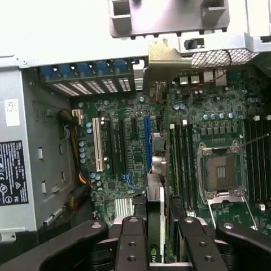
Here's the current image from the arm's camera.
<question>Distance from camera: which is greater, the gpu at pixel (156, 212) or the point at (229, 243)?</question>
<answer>The gpu at pixel (156, 212).</answer>
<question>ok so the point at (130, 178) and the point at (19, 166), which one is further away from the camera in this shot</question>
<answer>The point at (130, 178).</answer>
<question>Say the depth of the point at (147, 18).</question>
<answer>14.9 in.</answer>
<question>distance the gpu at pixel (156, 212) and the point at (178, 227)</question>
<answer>1.1 in.</answer>
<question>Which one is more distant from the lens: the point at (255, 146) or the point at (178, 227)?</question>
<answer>The point at (255, 146).</answer>
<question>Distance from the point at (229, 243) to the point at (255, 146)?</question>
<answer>12.1 in.</answer>
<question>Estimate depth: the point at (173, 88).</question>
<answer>14.3 in.</answer>
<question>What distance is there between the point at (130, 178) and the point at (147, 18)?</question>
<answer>10.7 in.</answer>
